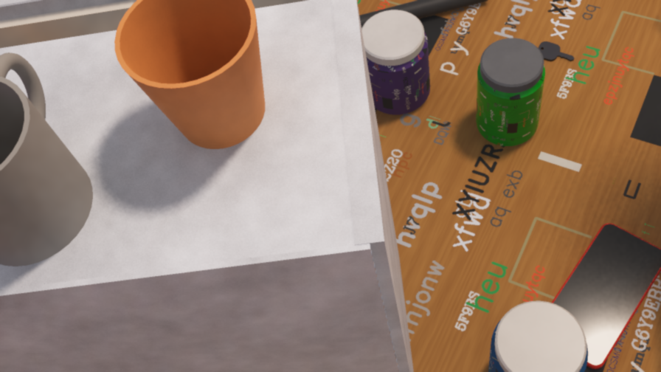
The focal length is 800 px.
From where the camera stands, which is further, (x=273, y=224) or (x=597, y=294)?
(x=597, y=294)

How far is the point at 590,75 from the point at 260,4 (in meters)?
0.53

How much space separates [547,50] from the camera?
1021mm

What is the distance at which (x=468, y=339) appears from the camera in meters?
0.85

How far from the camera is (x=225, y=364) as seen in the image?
1.960 ft

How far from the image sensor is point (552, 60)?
3.329 feet

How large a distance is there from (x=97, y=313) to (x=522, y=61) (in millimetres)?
561

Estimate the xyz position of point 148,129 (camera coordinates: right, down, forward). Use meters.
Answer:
(-0.117, -0.036, 0.512)

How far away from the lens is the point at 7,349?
1.773 ft

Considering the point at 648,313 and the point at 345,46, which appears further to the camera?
the point at 648,313

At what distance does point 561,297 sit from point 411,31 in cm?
34.5

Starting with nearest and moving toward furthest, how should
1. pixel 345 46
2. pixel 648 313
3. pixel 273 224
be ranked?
pixel 273 224, pixel 345 46, pixel 648 313

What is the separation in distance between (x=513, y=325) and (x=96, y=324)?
0.39m

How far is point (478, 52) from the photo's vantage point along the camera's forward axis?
104.0cm

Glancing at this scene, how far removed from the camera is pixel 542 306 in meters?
0.73

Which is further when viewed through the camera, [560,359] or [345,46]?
[560,359]

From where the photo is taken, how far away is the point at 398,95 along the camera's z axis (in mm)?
968

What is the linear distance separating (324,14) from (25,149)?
221mm

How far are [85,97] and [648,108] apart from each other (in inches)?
27.40

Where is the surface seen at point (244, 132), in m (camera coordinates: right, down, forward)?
(-0.053, -0.033, 0.489)

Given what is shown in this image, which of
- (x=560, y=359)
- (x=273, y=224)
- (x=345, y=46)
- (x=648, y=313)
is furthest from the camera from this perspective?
(x=648, y=313)

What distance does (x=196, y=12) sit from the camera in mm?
480

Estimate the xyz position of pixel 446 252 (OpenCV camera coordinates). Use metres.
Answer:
(0.132, 0.075, 0.905)
